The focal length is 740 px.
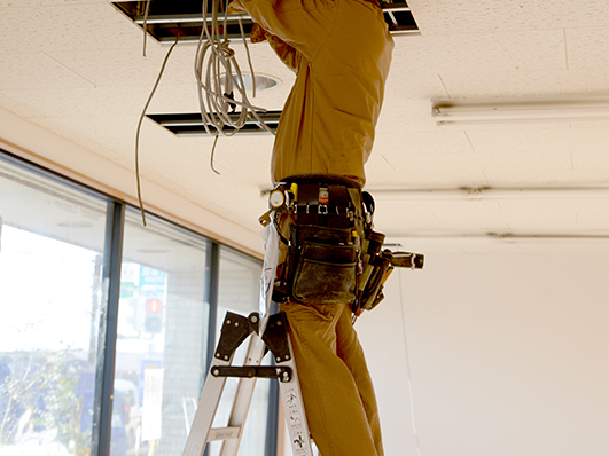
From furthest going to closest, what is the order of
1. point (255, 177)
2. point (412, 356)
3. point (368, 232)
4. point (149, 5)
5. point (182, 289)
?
point (412, 356) → point (182, 289) → point (255, 177) → point (149, 5) → point (368, 232)

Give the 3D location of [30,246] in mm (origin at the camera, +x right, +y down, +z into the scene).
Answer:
(-1312, 91, 3552)

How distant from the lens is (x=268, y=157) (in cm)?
395

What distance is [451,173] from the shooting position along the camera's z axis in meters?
4.17

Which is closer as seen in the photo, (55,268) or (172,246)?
(55,268)

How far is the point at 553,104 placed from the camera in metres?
3.00

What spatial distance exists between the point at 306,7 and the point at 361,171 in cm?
51

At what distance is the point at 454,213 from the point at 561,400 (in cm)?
222

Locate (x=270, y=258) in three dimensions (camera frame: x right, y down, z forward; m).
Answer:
(-0.08, 0.07, 1.68)

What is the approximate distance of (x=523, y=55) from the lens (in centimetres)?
260

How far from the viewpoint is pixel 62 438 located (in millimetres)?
3786

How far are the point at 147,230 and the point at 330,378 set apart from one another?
10.8 ft

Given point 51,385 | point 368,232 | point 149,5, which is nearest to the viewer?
point 368,232

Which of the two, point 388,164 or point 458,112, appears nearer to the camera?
point 458,112

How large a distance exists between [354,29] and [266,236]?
1.99 feet

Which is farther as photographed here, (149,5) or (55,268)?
(55,268)

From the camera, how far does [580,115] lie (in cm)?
301

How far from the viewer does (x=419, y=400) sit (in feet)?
21.5

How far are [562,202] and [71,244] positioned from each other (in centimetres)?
295

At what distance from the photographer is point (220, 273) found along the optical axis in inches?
234

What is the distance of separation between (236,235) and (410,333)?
74.3 inches

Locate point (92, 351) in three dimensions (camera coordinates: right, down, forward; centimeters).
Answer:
(-116, 68, 408)

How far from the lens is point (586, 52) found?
8.36 feet
